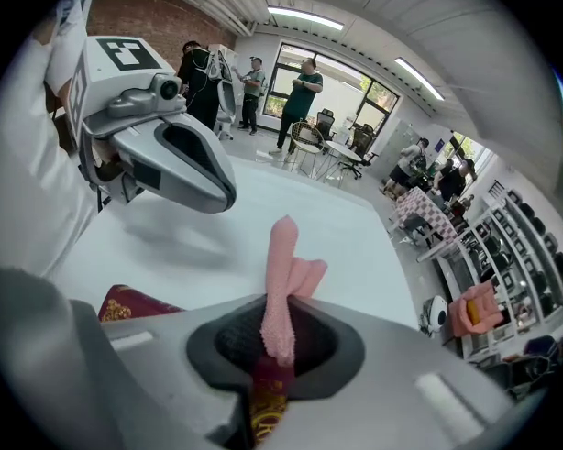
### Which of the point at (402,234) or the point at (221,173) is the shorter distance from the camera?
the point at (221,173)

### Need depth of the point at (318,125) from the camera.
334.6 centimeters

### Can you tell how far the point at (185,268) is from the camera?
14.7 centimeters

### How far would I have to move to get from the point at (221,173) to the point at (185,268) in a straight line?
12.4 centimeters

